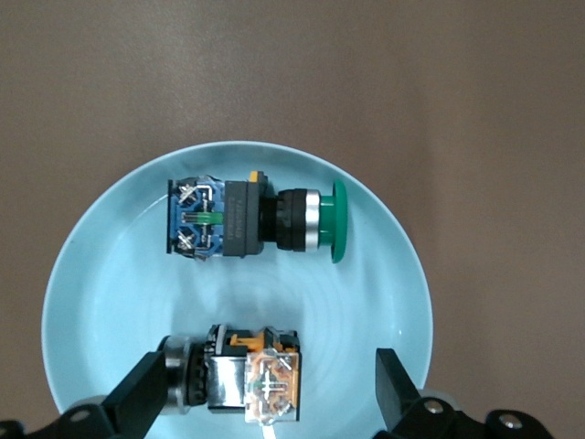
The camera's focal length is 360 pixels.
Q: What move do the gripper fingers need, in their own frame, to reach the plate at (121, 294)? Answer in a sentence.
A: It needs 7.9 cm left, 2.4 cm up and 1.8 cm forward.
